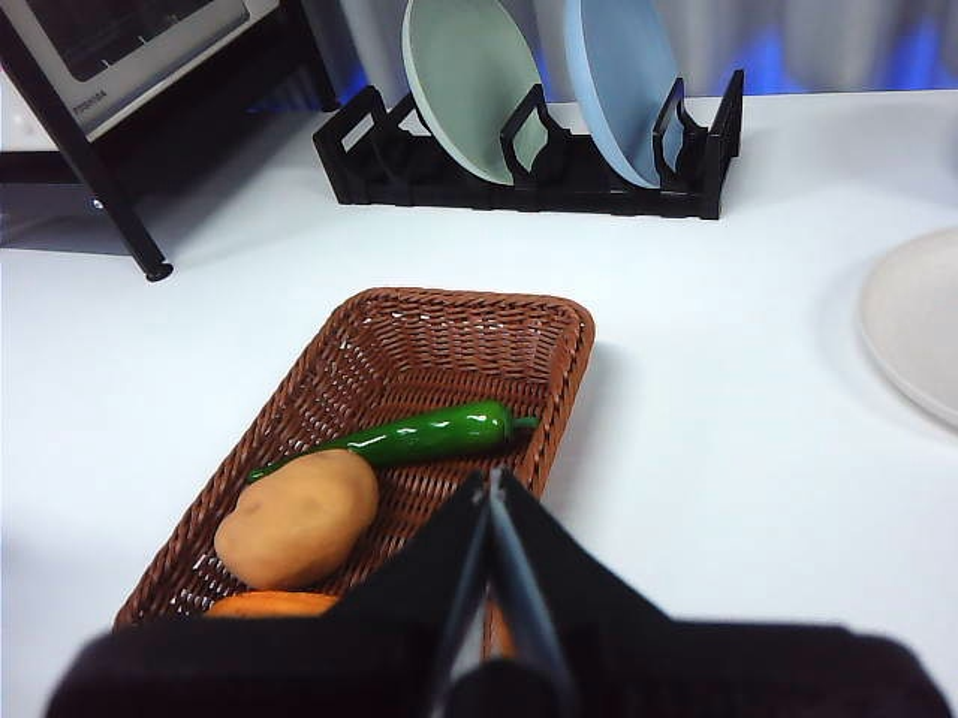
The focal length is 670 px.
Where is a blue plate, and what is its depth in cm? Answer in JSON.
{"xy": [620, 83], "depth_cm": 59.0}
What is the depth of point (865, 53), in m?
0.672
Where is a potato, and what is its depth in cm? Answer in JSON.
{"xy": [297, 516], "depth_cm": 35.7}
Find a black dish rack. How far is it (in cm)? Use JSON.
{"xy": [563, 163], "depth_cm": 66.9}
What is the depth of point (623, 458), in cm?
42.6
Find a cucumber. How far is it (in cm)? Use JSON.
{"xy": [406, 440], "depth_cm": 41.8}
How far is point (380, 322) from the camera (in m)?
0.494
